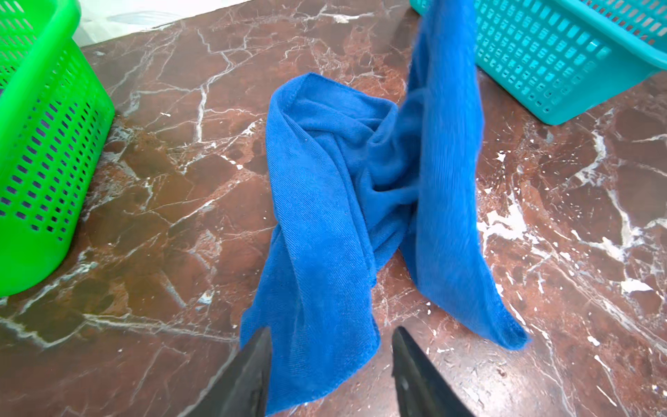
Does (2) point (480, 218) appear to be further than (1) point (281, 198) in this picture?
Yes

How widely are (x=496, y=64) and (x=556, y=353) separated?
0.996 ft

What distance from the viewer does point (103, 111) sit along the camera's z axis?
0.234 m

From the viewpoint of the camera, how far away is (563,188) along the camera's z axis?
256mm

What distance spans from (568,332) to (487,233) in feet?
0.308

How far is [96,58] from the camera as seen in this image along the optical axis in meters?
0.296

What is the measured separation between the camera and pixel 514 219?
0.778 feet

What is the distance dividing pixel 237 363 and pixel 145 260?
185mm

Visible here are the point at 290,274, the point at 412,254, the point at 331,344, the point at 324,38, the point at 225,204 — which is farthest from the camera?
the point at 324,38

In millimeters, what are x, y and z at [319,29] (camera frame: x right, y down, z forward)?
(-19, -244, 344)

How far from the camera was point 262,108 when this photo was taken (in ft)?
0.913

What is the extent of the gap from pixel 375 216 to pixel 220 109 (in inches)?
8.49

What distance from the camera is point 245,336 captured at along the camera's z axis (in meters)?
0.172

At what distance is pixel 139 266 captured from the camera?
7.90 inches

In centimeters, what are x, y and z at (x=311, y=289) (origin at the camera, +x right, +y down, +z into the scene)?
(-1.4, 5.3, 16.2)

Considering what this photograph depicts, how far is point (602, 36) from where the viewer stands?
0.658ft

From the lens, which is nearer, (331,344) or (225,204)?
(331,344)
